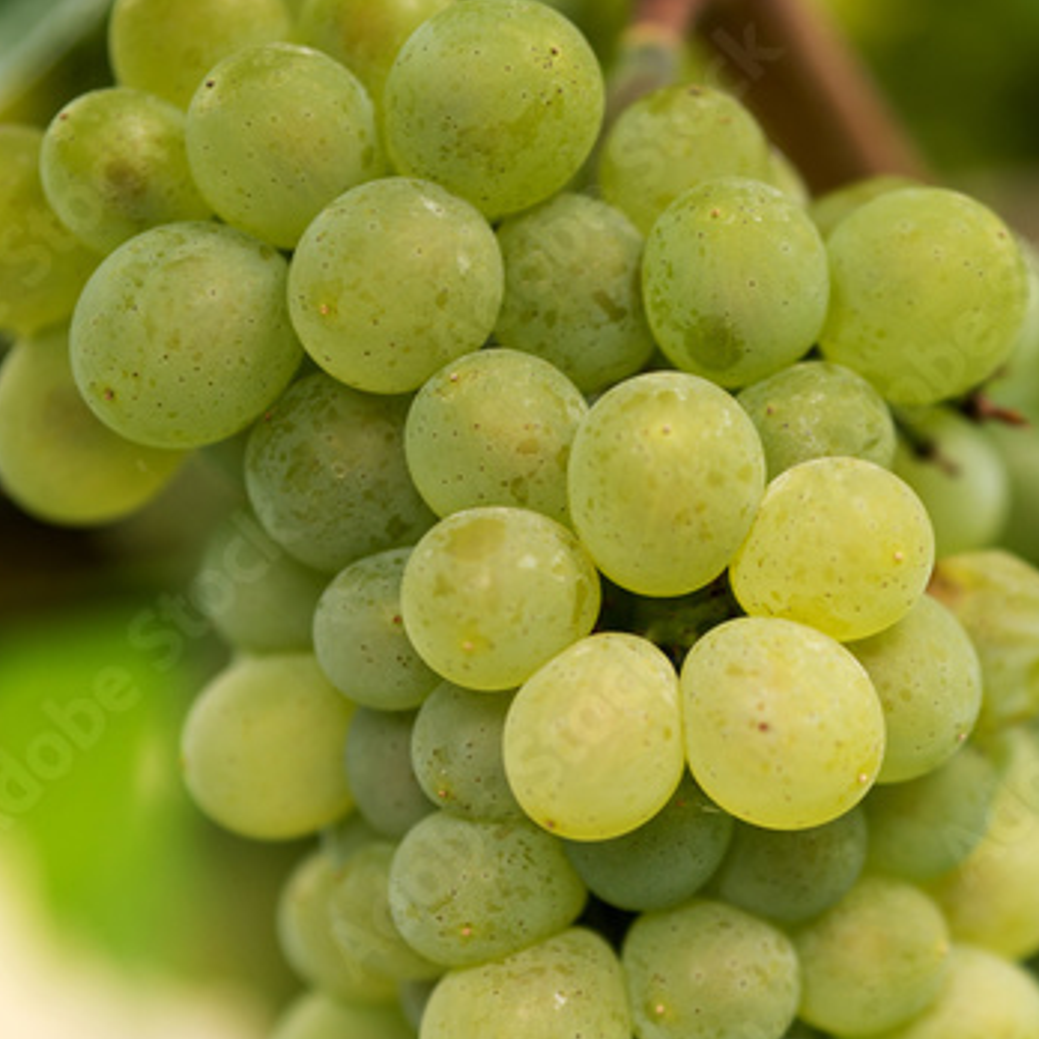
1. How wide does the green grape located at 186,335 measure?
0.014 metres wide.
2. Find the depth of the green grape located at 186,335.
The camera is 0.198 metres from the green grape located at 186,335.
